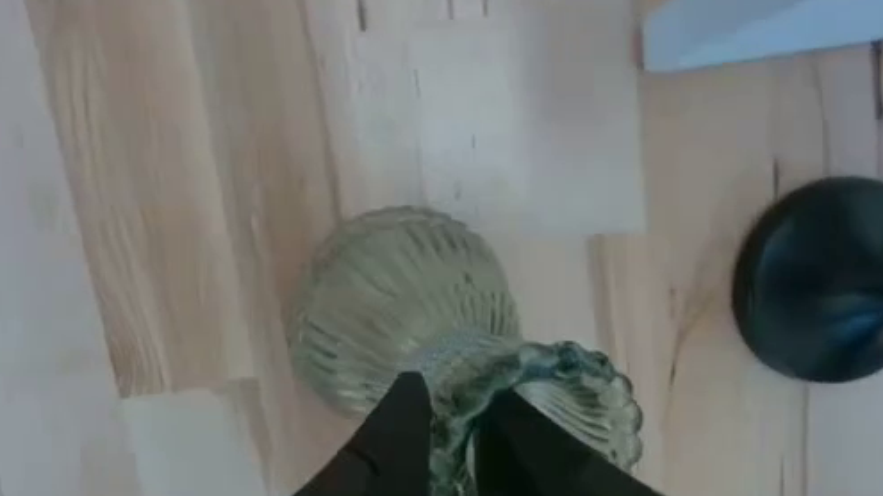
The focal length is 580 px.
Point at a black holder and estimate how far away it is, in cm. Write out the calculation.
Location: (841, 295)
Edge pixels: (800, 190), (878, 370)
Size in the image = sqrt((878 - 800)**2 + (370 - 190)**2) = 196 px
Physical size ~ 5.9 cm
Depth = focal length * physical size / size in the image = 580 * 5.9 / 196 = 17.5 cm
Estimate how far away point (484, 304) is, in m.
0.14
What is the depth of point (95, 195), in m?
0.17
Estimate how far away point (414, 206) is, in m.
0.17
